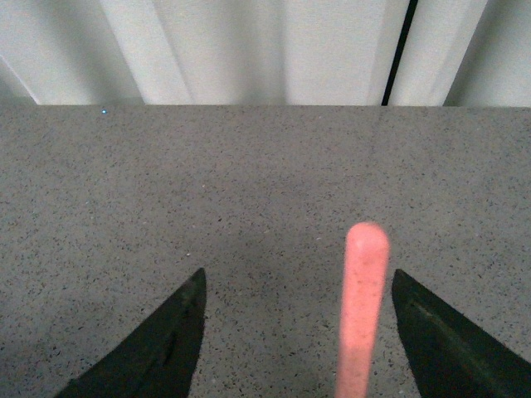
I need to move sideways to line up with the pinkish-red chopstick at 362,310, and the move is 1.0cm to the right.
